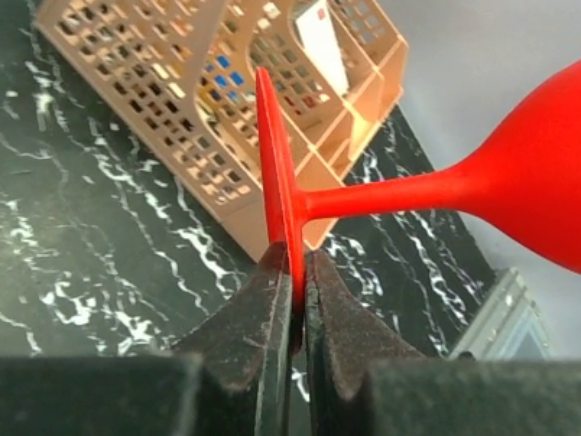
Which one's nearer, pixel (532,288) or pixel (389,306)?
pixel (389,306)
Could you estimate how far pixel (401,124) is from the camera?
80.3 centimeters
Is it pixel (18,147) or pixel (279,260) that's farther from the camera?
pixel (18,147)
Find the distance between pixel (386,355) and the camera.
8.1 centimeters
